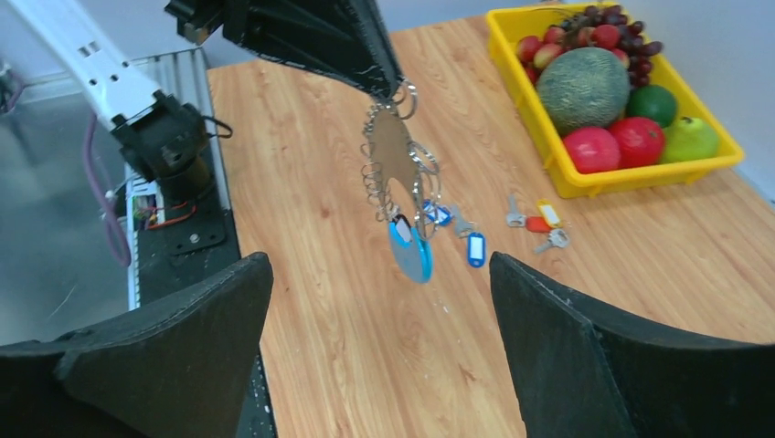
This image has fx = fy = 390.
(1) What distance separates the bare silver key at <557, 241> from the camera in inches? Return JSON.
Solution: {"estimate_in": 19.8}
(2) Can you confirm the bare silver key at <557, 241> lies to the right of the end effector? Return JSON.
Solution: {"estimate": true}
